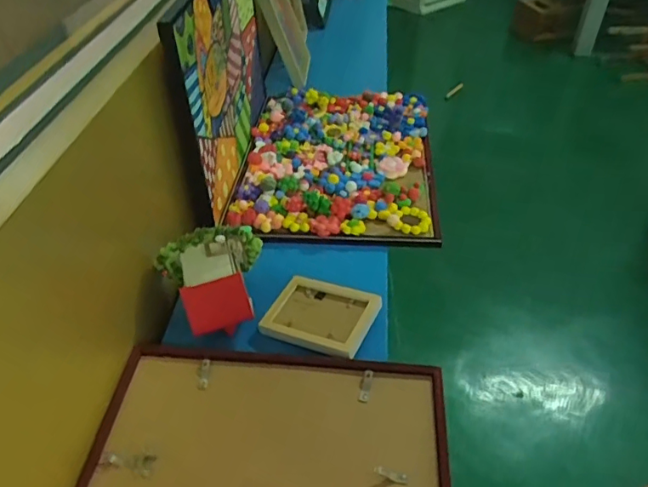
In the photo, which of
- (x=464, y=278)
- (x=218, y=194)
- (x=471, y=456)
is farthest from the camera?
(x=464, y=278)

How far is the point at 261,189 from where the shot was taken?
1003 millimetres

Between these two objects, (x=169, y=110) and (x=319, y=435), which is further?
(x=169, y=110)

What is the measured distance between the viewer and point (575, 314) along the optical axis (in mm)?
1719

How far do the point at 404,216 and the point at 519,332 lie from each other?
36.68 inches

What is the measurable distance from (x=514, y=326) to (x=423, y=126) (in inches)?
32.91

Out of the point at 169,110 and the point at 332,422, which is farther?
the point at 169,110

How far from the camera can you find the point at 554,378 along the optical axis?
5.073 feet

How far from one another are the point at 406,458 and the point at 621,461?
3.439ft

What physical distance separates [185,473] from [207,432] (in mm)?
53

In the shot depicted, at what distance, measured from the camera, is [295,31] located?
139.1 centimetres

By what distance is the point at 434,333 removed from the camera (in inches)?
68.96

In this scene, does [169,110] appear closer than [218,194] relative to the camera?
Yes

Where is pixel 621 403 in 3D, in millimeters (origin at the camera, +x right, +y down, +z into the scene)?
(846, 456, 1485)

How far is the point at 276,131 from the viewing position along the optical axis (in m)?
1.139

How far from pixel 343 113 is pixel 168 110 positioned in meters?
0.511

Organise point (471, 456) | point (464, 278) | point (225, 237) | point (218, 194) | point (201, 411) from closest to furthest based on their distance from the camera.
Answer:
point (201, 411) < point (225, 237) < point (218, 194) < point (471, 456) < point (464, 278)

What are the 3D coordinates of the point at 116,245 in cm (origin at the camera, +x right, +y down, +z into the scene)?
(-29.2, 0.3, 73.2)

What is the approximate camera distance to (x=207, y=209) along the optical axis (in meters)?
0.900

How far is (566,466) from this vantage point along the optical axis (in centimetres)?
135.8

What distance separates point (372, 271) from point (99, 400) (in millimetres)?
482

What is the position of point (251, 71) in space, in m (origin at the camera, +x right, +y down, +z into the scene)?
(-0.161, -0.380, 1.153)

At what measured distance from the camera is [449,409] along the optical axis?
152.7 cm
